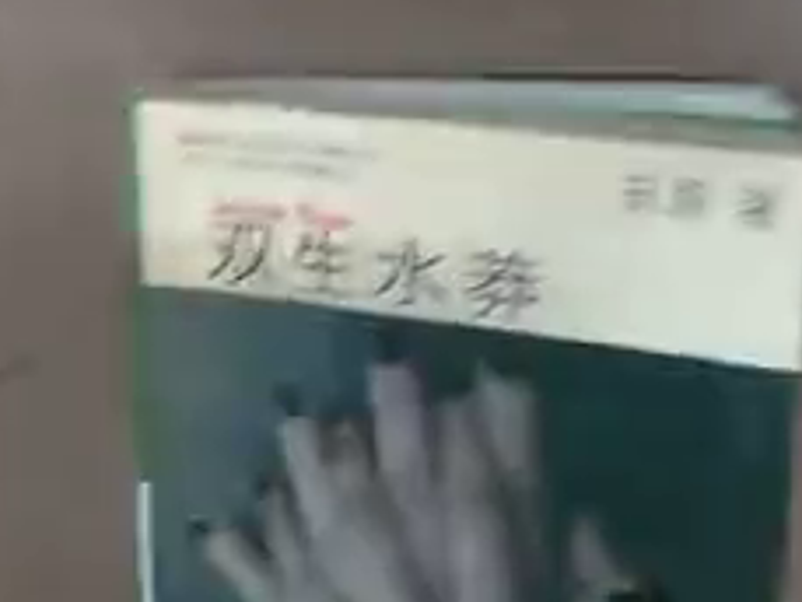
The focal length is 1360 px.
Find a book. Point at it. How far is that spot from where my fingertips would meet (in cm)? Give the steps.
Where the fingertips would meet: pixel (217, 600), depth ~ 15.6 cm
Book: pixel (471, 330), depth ~ 33.3 cm
Forward = object depth - fingertip depth = 33.3 - 15.6 = 17.7 cm
Right of the fingertips ~ 5.2 cm
Down from the fingertips ~ -0.4 cm
Distance = sqrt(forward**2 + right**2 + down**2) = sqrt(17.7**2 + 5.2**2 + (-0.4)**2) = 18.5 cm
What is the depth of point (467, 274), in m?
0.330
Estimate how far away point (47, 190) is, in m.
0.424
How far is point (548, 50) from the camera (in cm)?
37.2
